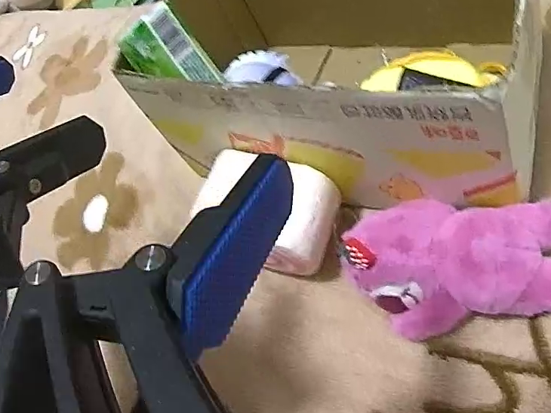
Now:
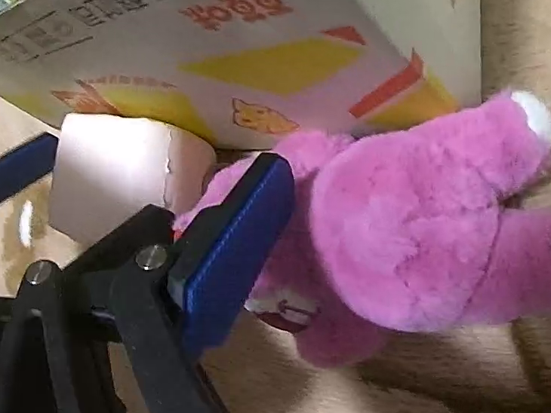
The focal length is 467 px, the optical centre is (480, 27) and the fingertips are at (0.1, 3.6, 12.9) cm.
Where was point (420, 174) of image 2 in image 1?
[508, 227]
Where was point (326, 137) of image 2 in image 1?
[440, 204]
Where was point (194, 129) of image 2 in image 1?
[342, 185]
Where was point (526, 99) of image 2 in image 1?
out of view
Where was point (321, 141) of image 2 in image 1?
[438, 206]
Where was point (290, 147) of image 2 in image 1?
[418, 206]
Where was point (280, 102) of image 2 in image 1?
[427, 180]
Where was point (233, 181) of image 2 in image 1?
[386, 218]
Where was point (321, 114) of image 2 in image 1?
[444, 191]
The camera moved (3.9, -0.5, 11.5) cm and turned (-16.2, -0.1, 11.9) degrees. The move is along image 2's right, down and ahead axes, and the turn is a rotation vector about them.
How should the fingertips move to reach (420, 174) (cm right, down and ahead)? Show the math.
In image 1: (508, 227)
Lens distortion: too large to triangulate
Estimated depth: about 10.3 cm
Right of the camera: about -1.4 cm
Down from the camera: about 3.4 cm
From the fingertips = (right, down, depth) - fingertips = (-1.4, 3.4, 10.3) - (0.1, 3.6, 12.9) = (-1.5, -0.2, -2.6) cm
Between the fingers? yes
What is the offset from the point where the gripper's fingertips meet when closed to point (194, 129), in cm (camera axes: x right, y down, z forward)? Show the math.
In image 1: (342, 185)
Lens distortion: too large to triangulate
Estimated depth: about 14.2 cm
Right of the camera: about -10.3 cm
Down from the camera: about 3.7 cm
From the fingertips = (right, down, depth) - fingertips = (-10.3, 3.7, 14.2) - (0.1, 3.6, 12.9) = (-10.4, 0.1, 1.3) cm
Between the fingers? no
